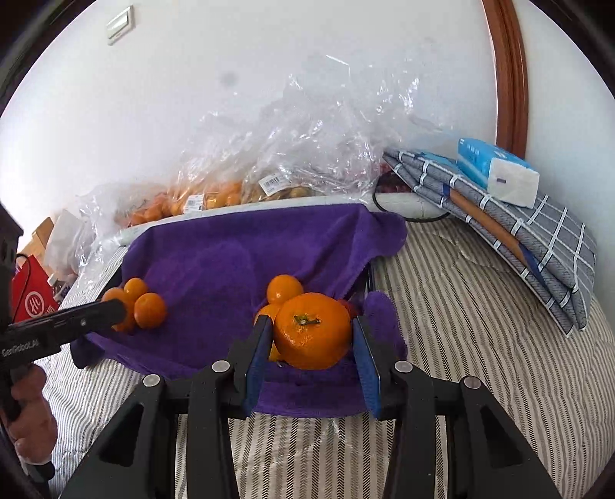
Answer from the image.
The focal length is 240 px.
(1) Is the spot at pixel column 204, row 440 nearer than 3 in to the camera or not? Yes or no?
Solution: yes
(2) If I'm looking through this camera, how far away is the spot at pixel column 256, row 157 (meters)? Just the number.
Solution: 0.366
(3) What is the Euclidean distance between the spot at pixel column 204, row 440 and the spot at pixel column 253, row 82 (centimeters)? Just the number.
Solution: 47.2
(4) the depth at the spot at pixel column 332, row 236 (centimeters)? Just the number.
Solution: 24.5
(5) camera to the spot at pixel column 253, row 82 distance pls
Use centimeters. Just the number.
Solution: 32.8
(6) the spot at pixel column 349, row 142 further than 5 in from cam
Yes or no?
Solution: yes
